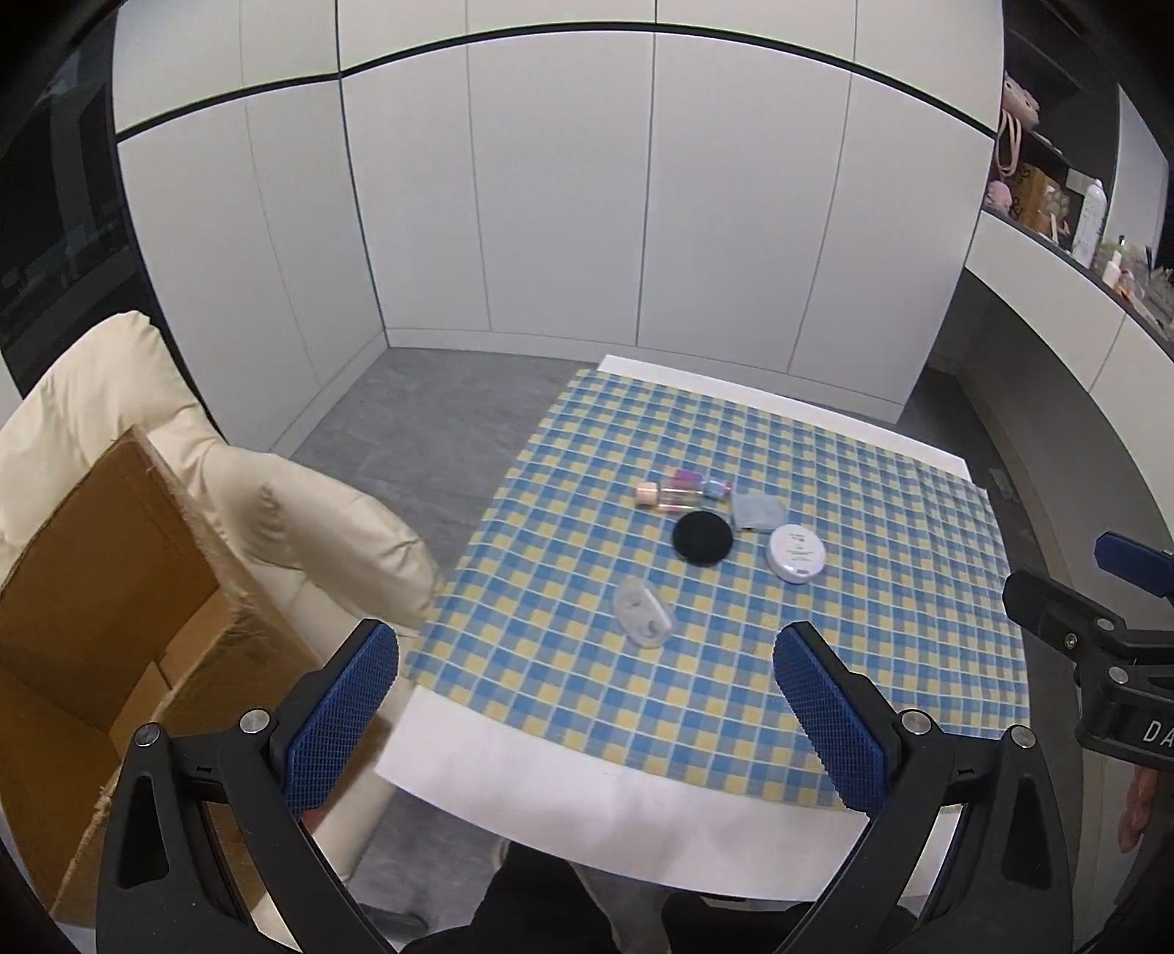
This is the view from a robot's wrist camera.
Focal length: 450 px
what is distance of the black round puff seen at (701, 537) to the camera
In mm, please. I'd say 375 millimeters.
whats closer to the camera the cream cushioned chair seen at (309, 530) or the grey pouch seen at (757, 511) The cream cushioned chair is the nearer one.
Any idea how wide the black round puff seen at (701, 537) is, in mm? Close to 52 millimeters.
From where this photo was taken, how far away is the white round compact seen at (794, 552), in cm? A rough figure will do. Roughly 35 centimeters.
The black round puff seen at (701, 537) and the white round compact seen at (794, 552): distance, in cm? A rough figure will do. Straight line: 8 centimeters.
